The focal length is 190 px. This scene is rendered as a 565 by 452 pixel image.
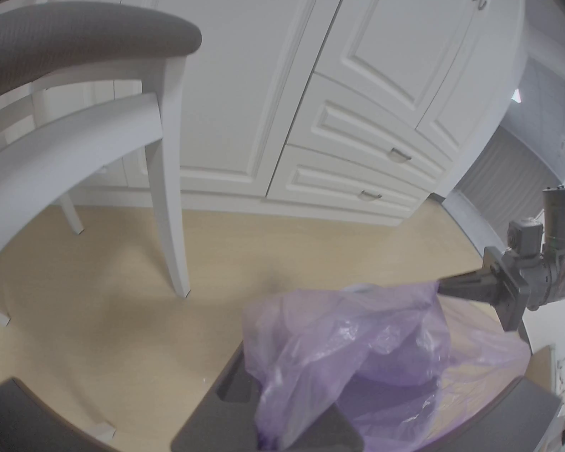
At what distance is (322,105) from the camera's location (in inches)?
15.48

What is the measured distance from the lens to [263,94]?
34.7 cm

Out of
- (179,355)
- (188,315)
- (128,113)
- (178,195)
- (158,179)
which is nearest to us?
(128,113)

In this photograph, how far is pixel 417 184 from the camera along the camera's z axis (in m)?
0.696

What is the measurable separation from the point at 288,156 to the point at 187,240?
1.163 feet

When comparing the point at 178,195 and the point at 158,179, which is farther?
the point at 178,195

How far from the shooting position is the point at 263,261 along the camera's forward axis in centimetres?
50.3

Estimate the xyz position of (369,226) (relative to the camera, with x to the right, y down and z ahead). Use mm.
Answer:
(418, -2, 846)

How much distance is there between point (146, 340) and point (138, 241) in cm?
25.8

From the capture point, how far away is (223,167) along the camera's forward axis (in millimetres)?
457

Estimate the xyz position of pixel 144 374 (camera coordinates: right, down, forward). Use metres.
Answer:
(-0.249, 0.271, 0.220)

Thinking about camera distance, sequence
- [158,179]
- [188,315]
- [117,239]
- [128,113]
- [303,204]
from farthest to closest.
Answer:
[303,204] → [117,239] → [188,315] → [158,179] → [128,113]

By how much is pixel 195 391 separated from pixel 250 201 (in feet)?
1.670

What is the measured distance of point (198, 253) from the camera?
17.63 inches

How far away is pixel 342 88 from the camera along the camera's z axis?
1.211 feet

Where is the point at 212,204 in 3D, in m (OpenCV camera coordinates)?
(-0.215, -0.067, 0.544)

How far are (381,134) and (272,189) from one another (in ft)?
1.209

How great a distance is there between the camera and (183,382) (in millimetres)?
241

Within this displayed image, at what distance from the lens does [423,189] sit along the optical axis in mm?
739

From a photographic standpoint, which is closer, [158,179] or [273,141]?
[158,179]

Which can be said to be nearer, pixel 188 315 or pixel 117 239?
pixel 188 315

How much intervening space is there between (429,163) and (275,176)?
24.87 inches

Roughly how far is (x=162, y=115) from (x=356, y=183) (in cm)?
61.6
